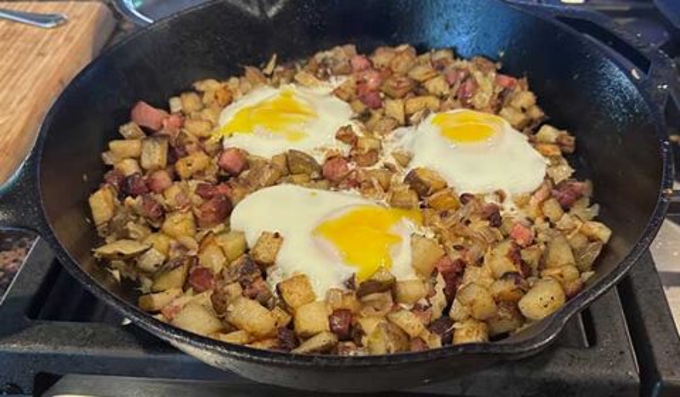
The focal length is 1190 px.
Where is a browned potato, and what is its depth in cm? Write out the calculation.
Position in the image: (251, 316)
Edges: (228, 305), (275, 329)
Size in the image = sqrt((275 - 228)**2 + (329 - 305)**2) = 53 px
True size ~ 2.4 cm
Distance = focal length * true size / size in the image = 1190 * 2.4 / 53 = 53.9 cm
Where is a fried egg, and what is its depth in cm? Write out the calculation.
Position in the image: (329, 234)
Edges: (231, 217), (410, 250)
Size in the image = sqrt((410 - 231)**2 + (250 - 217)**2) = 182 px
True size ~ 8.8 cm
Distance = focal length * true size / size in the image = 1190 * 8.8 / 182 = 57.5 cm
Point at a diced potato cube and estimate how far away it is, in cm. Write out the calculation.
Position in the image: (121, 250)
Edges: (95, 253), (148, 245)
Size in the image = sqrt((148 - 95)**2 + (253 - 245)**2) = 54 px
True size ~ 2.6 cm
Distance = focal length * true size / size in the image = 1190 * 2.6 / 54 = 57.3 cm
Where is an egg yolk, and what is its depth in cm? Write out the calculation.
Position in the image: (366, 236)
Edges: (333, 245), (421, 220)
Size in the image = sqrt((421 - 333)**2 + (245 - 220)**2) = 91 px
True size ~ 4.4 cm
Distance = focal length * true size / size in the image = 1190 * 4.4 / 91 = 57.5 cm
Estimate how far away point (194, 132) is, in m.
0.66
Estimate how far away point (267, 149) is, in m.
0.64
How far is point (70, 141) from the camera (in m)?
0.60
